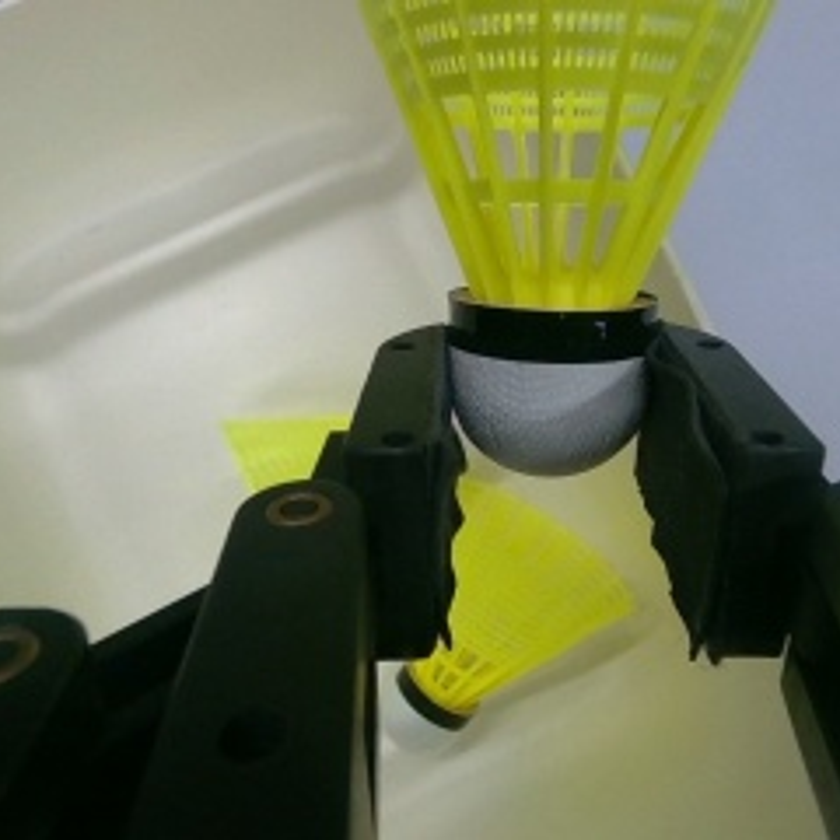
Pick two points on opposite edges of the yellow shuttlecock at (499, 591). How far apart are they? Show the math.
Physical size ≈ 6.9 cm
Opposite edges: (403, 688), (561, 530)
Size in the image = sqrt((561 - 403)^2 + (688 - 530)^2) = 223 px
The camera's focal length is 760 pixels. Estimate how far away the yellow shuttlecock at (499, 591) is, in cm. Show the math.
Distance = focal length * physical size / size in the image = 760 * 6.9 / 223 = 23.5 cm
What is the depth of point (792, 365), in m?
0.269
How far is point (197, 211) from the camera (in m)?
0.266
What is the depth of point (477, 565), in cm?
23.0
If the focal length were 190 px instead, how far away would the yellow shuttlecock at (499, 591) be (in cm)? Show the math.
Distance = focal length * physical size / size in the image = 190 * 6.9 / 223 = 5.9 cm
